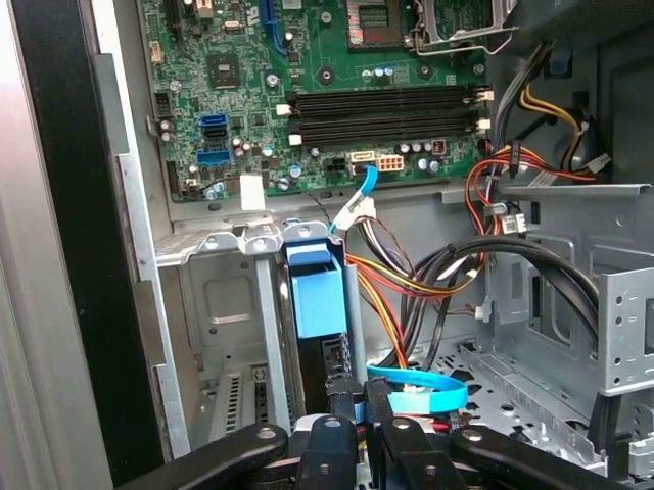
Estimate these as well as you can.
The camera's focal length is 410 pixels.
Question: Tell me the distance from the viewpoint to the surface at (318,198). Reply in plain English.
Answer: Roughly 31.2 cm.

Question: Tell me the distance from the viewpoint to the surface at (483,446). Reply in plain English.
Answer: Roughly 10.3 cm.

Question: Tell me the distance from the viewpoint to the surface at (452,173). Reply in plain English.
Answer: Roughly 31.9 cm.

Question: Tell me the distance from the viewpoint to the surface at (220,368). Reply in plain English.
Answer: Roughly 32.0 cm.

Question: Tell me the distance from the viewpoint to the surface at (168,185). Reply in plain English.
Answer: Roughly 28.8 cm.

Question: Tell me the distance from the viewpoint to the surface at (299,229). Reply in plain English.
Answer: Roughly 16.2 cm.

